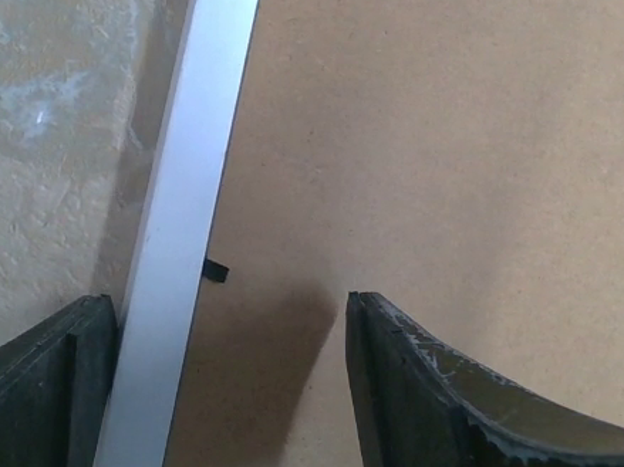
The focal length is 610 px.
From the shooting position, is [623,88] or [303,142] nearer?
[303,142]

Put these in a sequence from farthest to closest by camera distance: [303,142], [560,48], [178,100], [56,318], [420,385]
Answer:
[560,48], [303,142], [178,100], [56,318], [420,385]

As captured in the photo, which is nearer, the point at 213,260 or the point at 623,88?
the point at 213,260

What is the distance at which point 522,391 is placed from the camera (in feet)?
0.313

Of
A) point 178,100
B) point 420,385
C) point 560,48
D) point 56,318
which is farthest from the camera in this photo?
point 560,48

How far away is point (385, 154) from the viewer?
176 mm

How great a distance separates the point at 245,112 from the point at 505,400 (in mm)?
102

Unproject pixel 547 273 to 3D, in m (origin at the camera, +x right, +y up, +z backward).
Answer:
(0.072, -0.012, -0.193)

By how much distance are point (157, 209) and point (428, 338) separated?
7.0 cm

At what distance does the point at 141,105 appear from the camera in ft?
0.490

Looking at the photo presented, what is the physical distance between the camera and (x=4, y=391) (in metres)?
0.085

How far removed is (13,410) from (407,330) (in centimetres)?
7.2

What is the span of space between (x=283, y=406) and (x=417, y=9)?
12.0 centimetres

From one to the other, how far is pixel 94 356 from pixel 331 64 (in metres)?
0.099

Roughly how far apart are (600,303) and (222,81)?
0.448 ft

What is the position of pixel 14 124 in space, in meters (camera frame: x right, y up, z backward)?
(-0.070, 0.026, -0.138)

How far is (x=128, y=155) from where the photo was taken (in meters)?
0.149

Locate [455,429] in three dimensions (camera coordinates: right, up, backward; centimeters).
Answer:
(1.9, -2.6, -8.4)

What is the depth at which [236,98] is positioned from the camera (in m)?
0.155

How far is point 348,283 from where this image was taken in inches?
6.81

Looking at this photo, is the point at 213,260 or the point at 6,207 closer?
the point at 6,207

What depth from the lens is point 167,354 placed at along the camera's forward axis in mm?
149

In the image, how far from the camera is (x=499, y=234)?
18.8 cm
